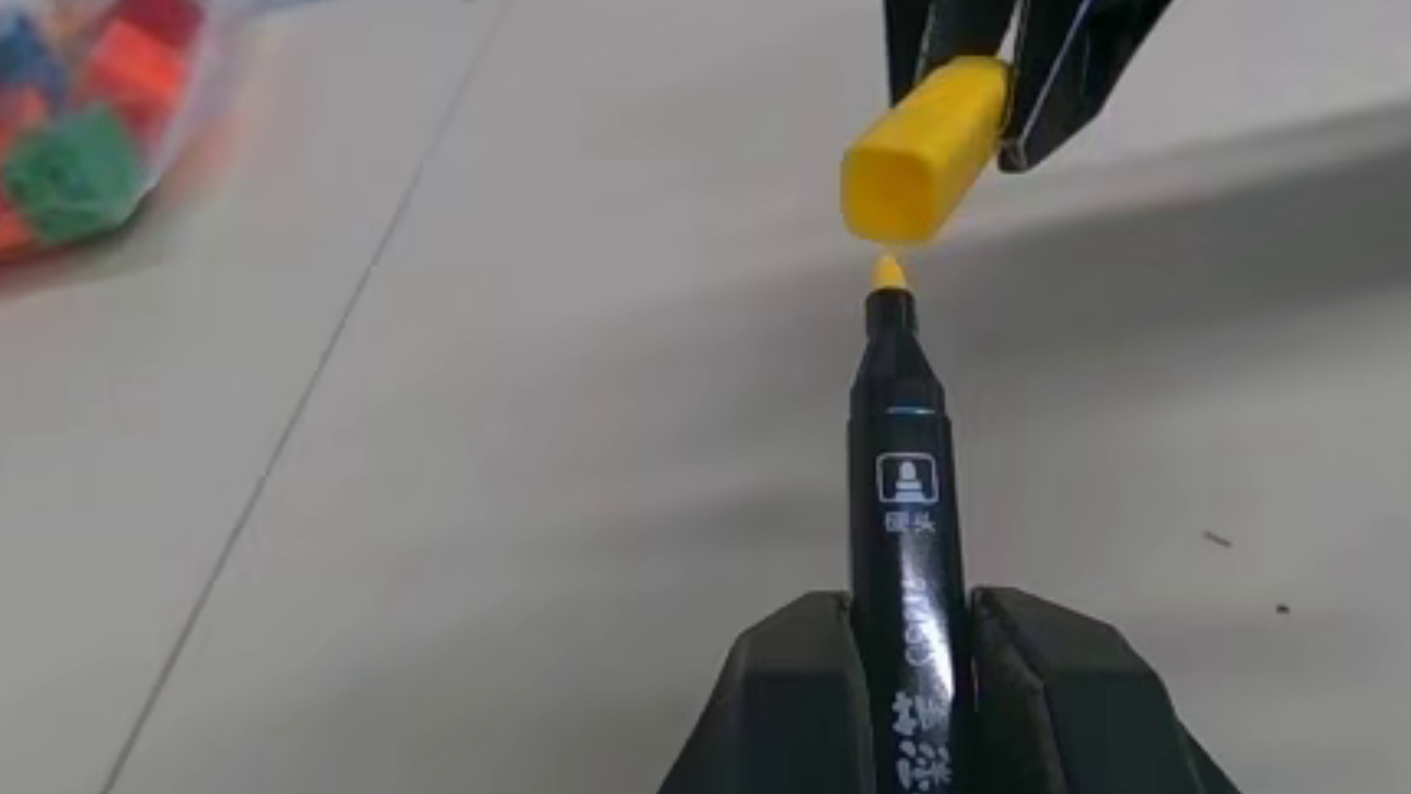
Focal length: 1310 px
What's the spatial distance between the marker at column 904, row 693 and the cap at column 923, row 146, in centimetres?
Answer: 6.1 centimetres.
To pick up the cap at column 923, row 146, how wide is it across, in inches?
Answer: 0.5 inches.
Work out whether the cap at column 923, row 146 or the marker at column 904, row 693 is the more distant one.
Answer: The cap.
